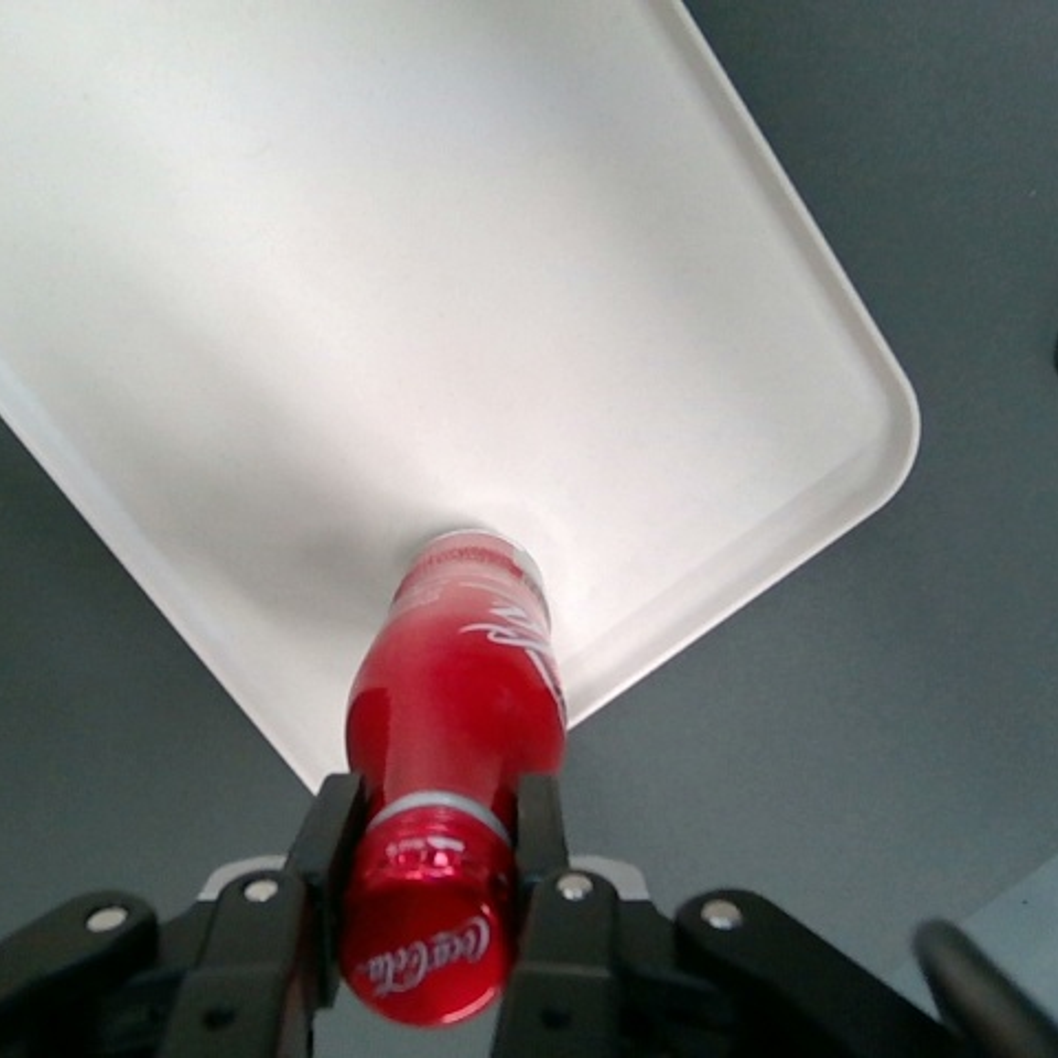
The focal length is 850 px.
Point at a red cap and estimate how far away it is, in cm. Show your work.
Location: (424, 942)
Edges: (344, 916), (508, 916)
Size in the image = 508 − 344 = 164 px
Actual size ≈ 2.3 cm
Distance from the camera = focal length × actual size / size in the image = 850 × 2.3 / 164 = 11.9 cm
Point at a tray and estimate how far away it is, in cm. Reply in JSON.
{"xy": [322, 285], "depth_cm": 29.1}
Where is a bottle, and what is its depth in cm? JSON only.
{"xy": [455, 699], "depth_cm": 16.2}
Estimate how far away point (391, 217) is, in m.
0.290
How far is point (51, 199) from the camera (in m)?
0.278
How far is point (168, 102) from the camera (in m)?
0.276
